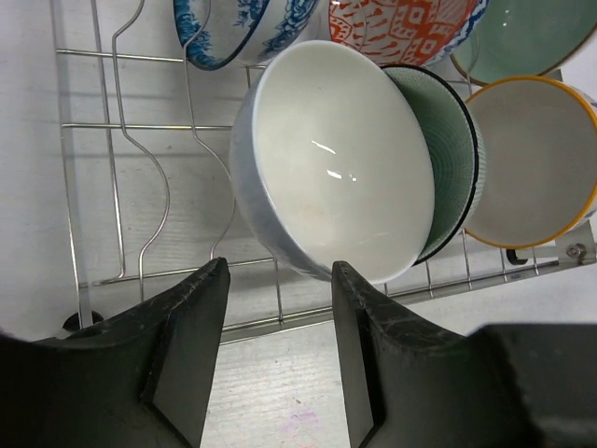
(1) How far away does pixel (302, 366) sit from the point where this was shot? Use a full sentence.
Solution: The camera's distance to pixel (302, 366) comes out to 11 inches.
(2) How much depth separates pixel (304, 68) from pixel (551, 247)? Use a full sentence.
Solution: The depth gap between pixel (304, 68) and the farther pixel (551, 247) is 5 inches.
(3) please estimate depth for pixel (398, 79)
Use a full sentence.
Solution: Pixel (398, 79) appears at a camera distance of 8 inches.
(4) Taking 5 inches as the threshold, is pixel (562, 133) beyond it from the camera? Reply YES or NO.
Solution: YES
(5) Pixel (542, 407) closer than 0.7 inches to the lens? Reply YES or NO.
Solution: NO
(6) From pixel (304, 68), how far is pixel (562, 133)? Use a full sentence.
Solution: The direct distance between pixel (304, 68) and pixel (562, 133) works out to 6 inches.
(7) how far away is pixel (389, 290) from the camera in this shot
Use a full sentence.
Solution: The depth of pixel (389, 290) is 12 inches.
